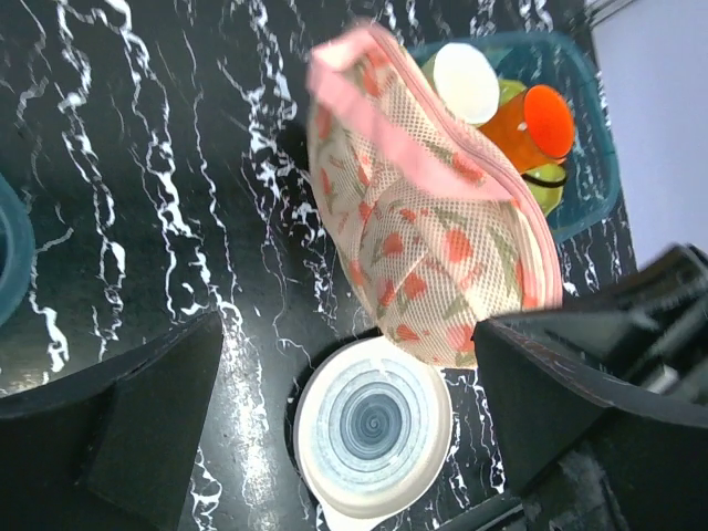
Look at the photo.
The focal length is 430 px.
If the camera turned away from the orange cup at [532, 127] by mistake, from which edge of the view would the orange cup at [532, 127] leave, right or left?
Right
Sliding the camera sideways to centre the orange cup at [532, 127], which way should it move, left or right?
Right
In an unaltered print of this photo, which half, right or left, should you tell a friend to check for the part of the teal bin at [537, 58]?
Right
